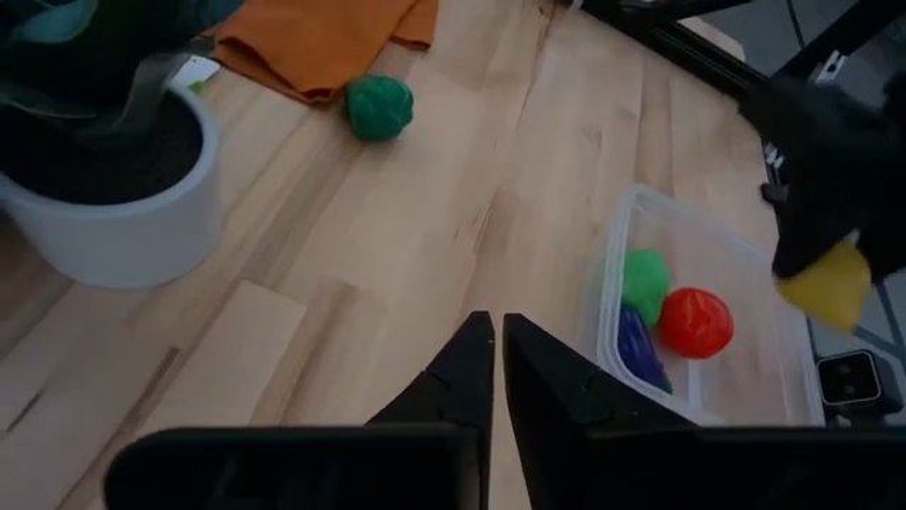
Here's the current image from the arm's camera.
**What is the current distance between the fingertips and the white plant pot @ (115, 213) (metres)? Just the number.**
0.182

**quick check: the orange cloth @ (319, 41) left or right of the tool tip**
left

**Would moving the gripper 0.7 metres in its pointing direction leave it still before the orange cloth @ (319, 41)? (Y/N)**
N

**How far vertically does the orange cloth @ (319, 41) sit from the gripper's forward line, in the gripper's own frame (metres)? Just the number. Count down as positive.**
-0.097

